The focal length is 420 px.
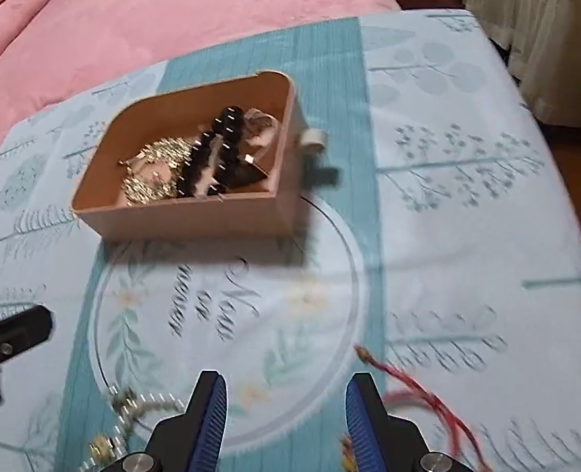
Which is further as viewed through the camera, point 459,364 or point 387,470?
point 459,364

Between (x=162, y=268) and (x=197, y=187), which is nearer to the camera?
(x=162, y=268)

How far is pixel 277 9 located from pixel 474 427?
781 millimetres

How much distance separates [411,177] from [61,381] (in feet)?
1.002

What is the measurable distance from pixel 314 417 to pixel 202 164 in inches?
8.67

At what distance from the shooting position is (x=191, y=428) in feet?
0.284

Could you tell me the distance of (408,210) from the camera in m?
0.275

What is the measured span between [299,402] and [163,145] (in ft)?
0.853

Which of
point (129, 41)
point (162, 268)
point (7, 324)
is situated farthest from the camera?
point (129, 41)

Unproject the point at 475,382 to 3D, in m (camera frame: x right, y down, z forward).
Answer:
(0.104, 0.080, 0.205)

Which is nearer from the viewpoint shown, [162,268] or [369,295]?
[369,295]

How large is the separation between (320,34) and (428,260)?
0.298 meters

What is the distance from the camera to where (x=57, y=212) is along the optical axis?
0.377 metres

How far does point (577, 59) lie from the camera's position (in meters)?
0.823

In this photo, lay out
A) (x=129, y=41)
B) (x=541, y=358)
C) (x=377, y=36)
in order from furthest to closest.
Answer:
(x=129, y=41) > (x=377, y=36) > (x=541, y=358)

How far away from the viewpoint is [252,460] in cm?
21.1

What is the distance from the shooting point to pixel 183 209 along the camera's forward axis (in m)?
0.272

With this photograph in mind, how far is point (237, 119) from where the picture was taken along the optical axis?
0.985 ft

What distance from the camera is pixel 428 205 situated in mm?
274

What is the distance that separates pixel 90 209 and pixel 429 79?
306mm

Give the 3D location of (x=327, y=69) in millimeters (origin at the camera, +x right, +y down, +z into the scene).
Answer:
(36, -164, 382)

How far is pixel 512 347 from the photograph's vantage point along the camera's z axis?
0.210 meters

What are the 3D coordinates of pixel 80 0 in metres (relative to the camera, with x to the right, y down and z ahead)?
(-0.817, -0.969, 1.308)
